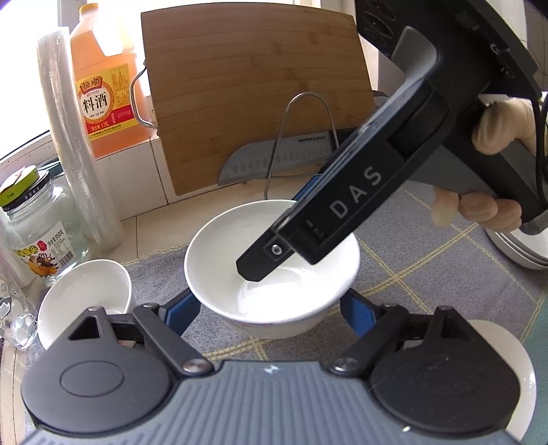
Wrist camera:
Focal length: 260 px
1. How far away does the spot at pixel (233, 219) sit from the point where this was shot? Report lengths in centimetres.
The estimated depth of the spot at pixel (233, 219) from the camera is 19.1 centimetres.
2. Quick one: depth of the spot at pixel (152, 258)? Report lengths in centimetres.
The z-distance from the camera to the spot at pixel (152, 258) is 27.5 centimetres.
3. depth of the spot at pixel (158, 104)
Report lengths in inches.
The spot at pixel (158, 104) is at a depth of 9.8 inches.
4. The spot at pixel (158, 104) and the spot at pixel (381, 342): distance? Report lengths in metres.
The vector from the spot at pixel (158, 104) to the spot at pixel (381, 342) has a length of 0.302 metres.
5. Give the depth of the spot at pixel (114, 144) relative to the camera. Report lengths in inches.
From the viewpoint of this photo, the spot at pixel (114, 144) is 11.7 inches away.
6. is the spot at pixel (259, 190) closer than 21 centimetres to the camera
nope
